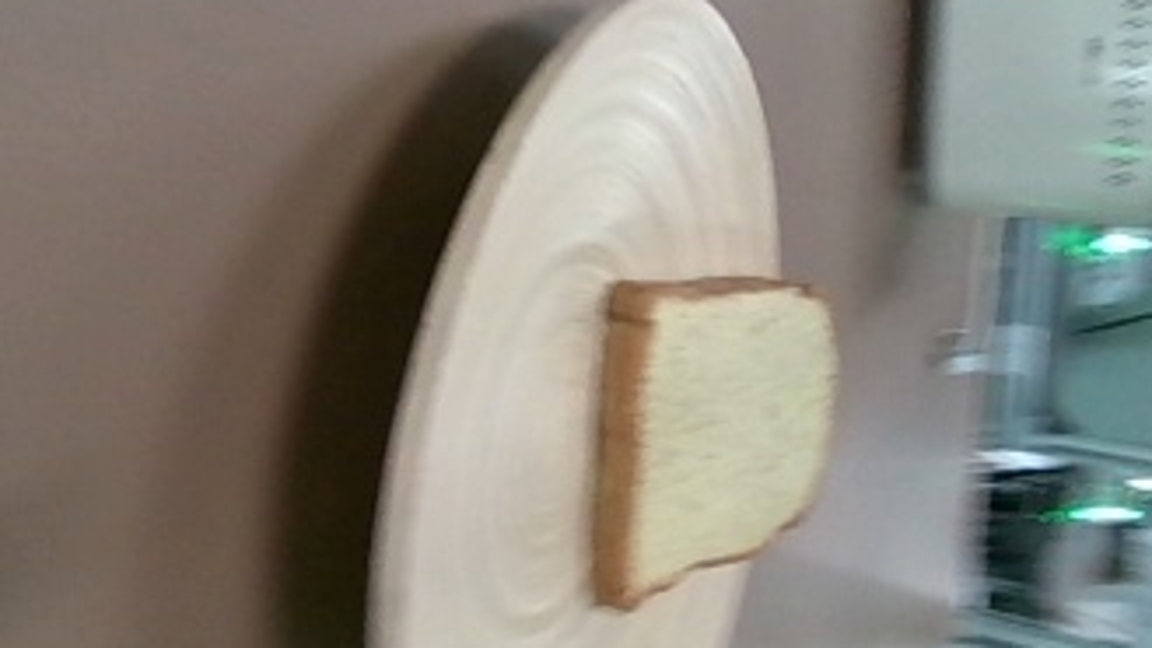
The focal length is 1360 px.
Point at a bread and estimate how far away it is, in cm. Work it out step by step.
Location: (716, 362)
Edges: (707, 564), (725, 277)
Span in the image = √((725 − 707)² + (564 − 277)²) = 288 px
True span ≈ 10.8 cm
Distance from the camera = focal length × true span ÷ span in the image = 1360 × 10.8 ÷ 288 = 51.0 cm
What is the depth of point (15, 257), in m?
0.253
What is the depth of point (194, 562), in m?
0.309
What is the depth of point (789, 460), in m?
0.535
